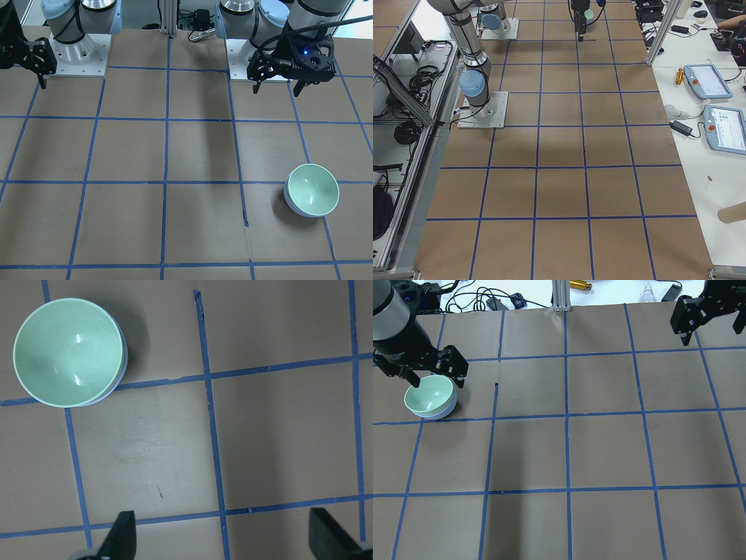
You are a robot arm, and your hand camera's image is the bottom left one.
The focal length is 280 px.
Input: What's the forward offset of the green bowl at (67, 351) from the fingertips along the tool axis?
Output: 30.1 cm.
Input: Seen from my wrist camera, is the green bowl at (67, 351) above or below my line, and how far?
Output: 12.2 cm up.
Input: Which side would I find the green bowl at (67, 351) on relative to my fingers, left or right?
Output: Left.
